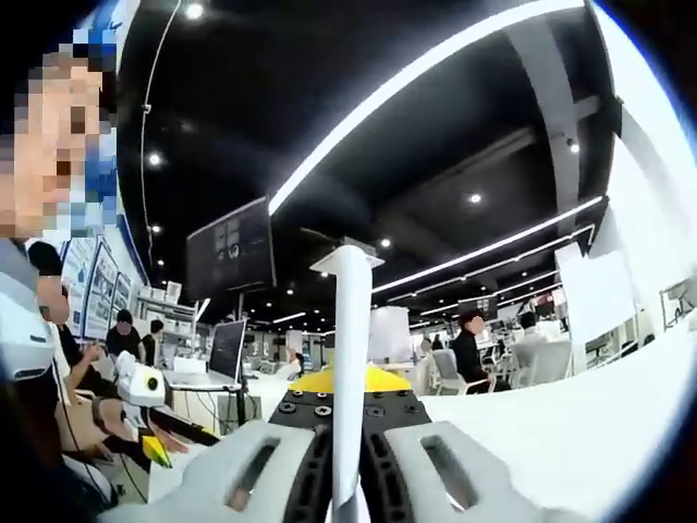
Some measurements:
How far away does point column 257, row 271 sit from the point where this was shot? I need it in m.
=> 0.79m.
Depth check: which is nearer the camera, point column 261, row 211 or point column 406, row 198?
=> Point column 261, row 211.
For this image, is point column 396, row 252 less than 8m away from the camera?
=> Yes.
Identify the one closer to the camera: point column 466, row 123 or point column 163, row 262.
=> Point column 466, row 123.
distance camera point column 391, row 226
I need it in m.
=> 3.38m.
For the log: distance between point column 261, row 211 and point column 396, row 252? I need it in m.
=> 3.43m.
